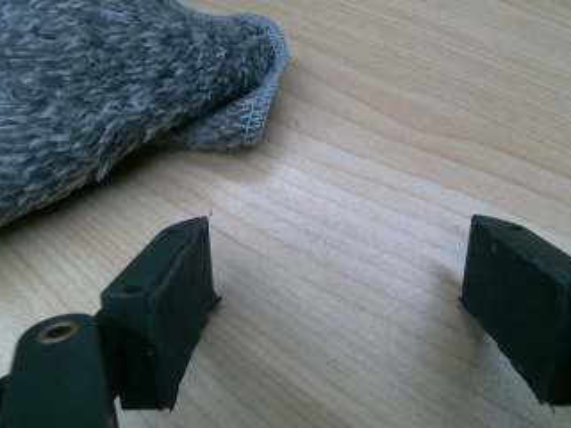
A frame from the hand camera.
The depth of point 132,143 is 4.6 inches.
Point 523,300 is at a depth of 2.7 inches.
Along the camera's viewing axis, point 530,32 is 6.2 inches out.
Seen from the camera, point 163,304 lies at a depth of 2.5 inches.
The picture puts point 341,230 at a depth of 4.5 inches.
